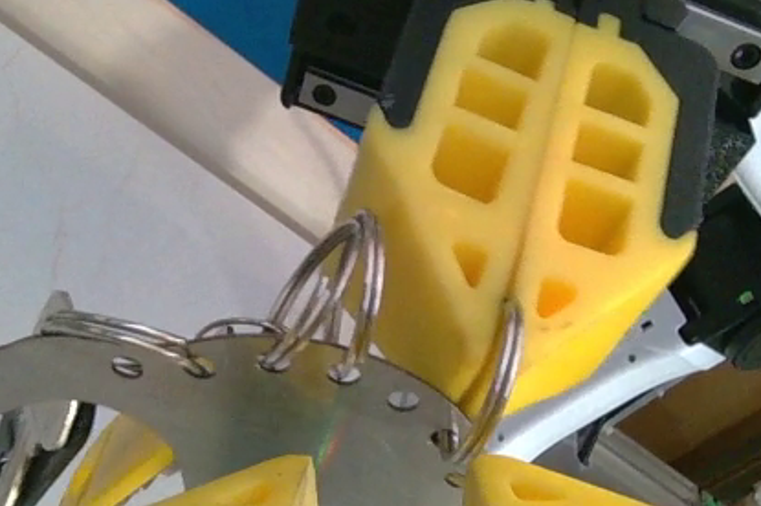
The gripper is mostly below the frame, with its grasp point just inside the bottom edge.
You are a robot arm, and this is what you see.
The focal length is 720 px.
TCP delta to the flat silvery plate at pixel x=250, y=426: Left 20mm, up 2mm, forward 9mm
